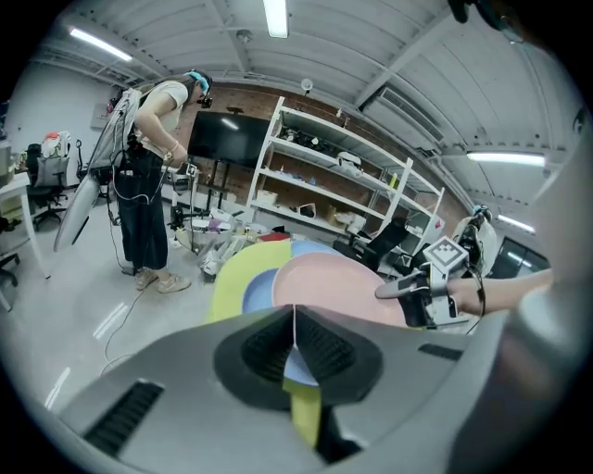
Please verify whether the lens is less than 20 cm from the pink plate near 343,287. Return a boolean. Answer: false
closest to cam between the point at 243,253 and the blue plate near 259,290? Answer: the blue plate near 259,290
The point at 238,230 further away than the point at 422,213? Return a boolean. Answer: false
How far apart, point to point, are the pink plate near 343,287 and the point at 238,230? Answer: roughly 160 cm
